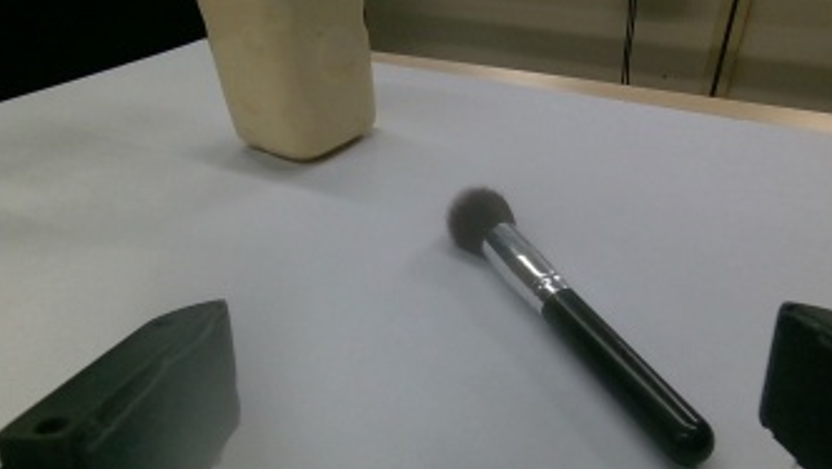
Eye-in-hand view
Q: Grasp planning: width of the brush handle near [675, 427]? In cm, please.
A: 1.6 cm
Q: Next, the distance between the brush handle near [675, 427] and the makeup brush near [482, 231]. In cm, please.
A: 12.4 cm
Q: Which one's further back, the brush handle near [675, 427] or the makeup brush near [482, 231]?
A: the makeup brush
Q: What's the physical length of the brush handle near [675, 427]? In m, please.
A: 0.080 m
